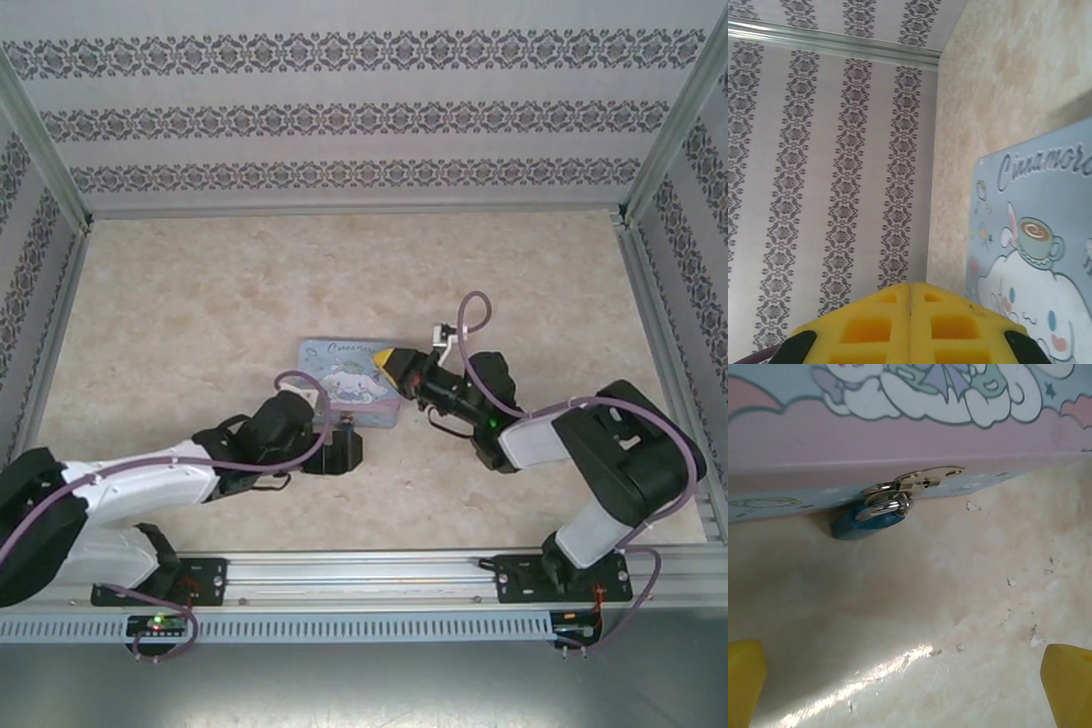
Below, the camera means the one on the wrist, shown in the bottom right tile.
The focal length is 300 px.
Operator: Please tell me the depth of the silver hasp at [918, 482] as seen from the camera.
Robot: about 90 mm
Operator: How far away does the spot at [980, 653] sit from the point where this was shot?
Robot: about 170 mm
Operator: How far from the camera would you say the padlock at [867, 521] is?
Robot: about 113 mm
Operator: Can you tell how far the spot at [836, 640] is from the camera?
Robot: about 129 mm
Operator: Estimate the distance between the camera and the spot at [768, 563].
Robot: about 119 mm
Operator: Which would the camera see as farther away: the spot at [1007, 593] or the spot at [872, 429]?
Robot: the spot at [1007, 593]
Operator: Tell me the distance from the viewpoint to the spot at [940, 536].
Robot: about 165 mm
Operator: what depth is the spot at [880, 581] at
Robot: about 143 mm
